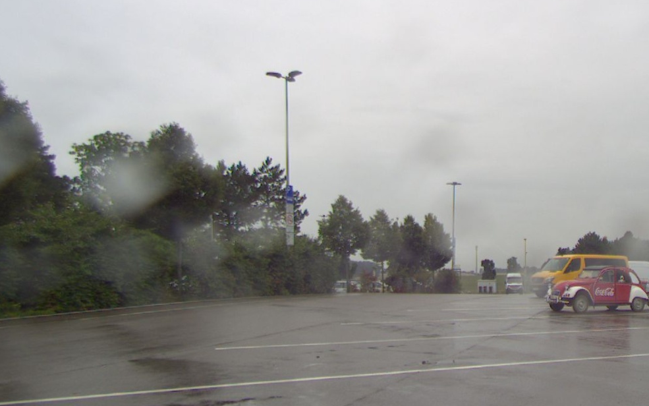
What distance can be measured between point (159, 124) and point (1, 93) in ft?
22.5

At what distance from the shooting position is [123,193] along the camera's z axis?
24.4m

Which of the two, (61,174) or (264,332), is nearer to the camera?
(264,332)

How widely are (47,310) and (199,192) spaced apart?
22.9 feet

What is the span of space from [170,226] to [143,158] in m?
2.47

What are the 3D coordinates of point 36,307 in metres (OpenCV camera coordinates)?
(-7.71, 2.82, 19.29)

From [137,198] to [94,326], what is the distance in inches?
200

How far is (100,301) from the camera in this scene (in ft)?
69.9

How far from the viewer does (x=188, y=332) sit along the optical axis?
1323 centimetres

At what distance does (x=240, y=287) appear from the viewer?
28.0 metres

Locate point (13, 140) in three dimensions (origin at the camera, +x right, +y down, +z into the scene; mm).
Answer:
(-7760, -1457, 18582)

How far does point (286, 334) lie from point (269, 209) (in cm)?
5367

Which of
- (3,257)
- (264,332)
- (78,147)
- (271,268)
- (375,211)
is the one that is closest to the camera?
(264,332)

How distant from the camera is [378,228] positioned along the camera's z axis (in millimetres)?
42839

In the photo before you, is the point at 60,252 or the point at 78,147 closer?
the point at 60,252

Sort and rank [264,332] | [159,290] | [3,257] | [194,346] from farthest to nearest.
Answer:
[159,290], [3,257], [264,332], [194,346]

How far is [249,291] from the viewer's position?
1122 inches

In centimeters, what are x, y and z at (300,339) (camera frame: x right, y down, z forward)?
(-44, 245, 1219)

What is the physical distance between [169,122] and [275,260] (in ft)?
26.8

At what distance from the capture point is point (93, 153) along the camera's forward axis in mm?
62559

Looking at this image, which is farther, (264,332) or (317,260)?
(317,260)

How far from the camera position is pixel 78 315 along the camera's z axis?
20.6 meters

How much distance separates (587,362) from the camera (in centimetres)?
895
